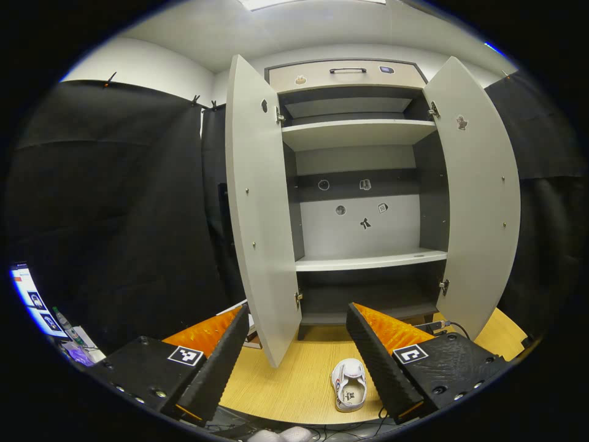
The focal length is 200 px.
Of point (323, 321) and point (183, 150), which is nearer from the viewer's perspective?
point (323, 321)

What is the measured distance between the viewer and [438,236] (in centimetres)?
47.6

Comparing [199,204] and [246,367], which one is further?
[199,204]

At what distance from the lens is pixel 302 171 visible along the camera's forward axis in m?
0.692

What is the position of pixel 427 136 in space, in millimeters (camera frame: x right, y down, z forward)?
(391, -289, 435)

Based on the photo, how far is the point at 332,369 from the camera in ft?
1.240

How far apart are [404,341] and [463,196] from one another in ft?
1.414

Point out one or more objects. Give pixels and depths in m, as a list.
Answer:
- grey open-doored shoe cabinet (365, 184): 0.648 m

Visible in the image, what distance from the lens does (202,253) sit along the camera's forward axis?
911 millimetres

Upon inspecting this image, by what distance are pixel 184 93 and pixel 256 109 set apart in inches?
43.53

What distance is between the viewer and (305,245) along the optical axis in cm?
73.0

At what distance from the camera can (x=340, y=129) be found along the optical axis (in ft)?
1.434

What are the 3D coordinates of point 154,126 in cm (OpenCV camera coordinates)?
(-64.1, -48.6, 62.1)

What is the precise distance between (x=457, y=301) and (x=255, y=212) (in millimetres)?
531

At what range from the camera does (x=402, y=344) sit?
0.075 meters

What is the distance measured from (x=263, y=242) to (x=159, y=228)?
2.114 ft

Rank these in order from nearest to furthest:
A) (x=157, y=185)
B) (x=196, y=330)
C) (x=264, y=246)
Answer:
(x=196, y=330)
(x=264, y=246)
(x=157, y=185)

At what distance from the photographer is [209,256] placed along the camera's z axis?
0.948 metres
